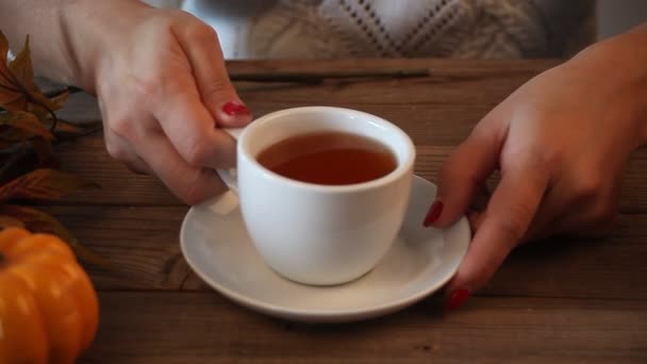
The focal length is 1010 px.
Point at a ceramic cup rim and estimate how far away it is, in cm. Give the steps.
Pixel: (324, 187)
Opposite edges: (238, 143), (413, 155)
Span in pixels = √((413 − 238)² + (155 − 143)²) = 175 px
Physical span ≈ 8.4 cm
Depth = focal length × physical span / span in pixels = 1010 × 8.4 / 175 = 48.5 cm
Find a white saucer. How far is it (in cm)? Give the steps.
Pixel: (322, 304)
Opposite edges: (186, 260), (457, 266)
Span in pixels = √((457 − 186)² + (266 − 260)²) = 271 px
Physical span ≈ 13.7 cm
Depth = focal length × physical span / span in pixels = 1010 × 13.7 / 271 = 51.1 cm
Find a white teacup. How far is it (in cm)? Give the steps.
Pixel: (316, 209)
Opposite edges: (231, 132), (393, 241)
Span in pixels = √((393 − 231)² + (241 − 132)²) = 195 px
Physical span ≈ 9.3 cm
Depth = focal length × physical span / span in pixels = 1010 × 9.3 / 195 = 48.2 cm
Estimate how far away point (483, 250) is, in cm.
50.1
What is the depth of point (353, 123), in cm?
52.3
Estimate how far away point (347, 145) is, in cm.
52.4
